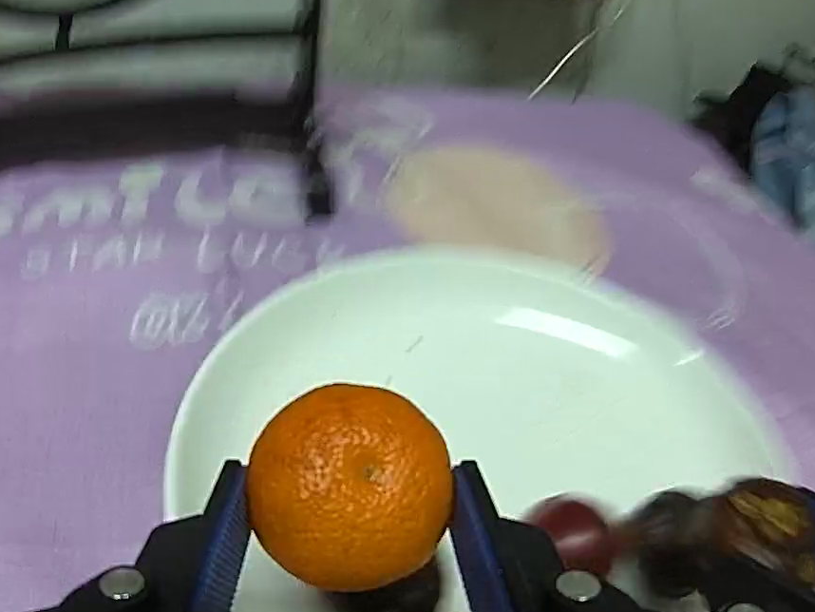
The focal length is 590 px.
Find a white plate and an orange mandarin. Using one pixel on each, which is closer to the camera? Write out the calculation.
White plate: at (501, 369), depth: about 26.9 cm
Orange mandarin: at (350, 487), depth: about 10.4 cm
Compare the depths: 10.4 < 26.9
Answer: orange mandarin
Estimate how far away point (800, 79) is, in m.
0.981
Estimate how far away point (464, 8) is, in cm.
92.1
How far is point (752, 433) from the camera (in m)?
0.215
